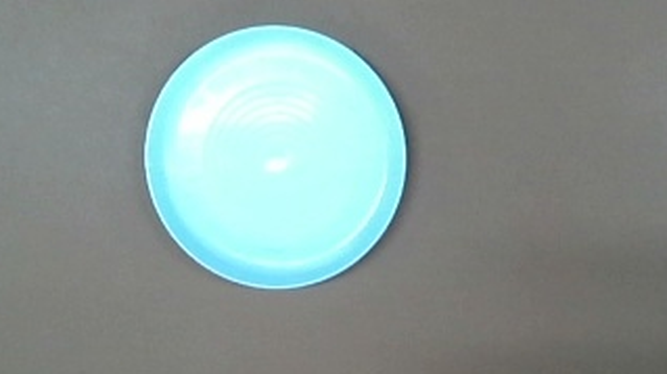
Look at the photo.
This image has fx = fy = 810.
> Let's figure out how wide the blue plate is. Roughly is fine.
Around 19 centimetres, I'd say.
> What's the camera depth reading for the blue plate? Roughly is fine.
About 58 centimetres from the camera.
